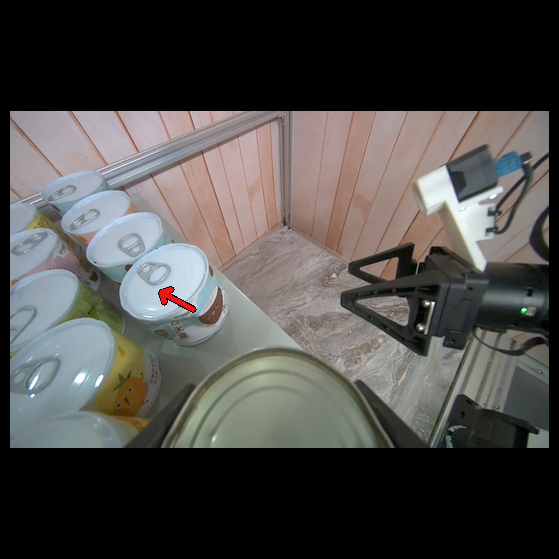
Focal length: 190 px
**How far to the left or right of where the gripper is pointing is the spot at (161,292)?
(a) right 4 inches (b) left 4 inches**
b

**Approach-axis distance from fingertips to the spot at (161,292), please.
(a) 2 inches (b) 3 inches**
b

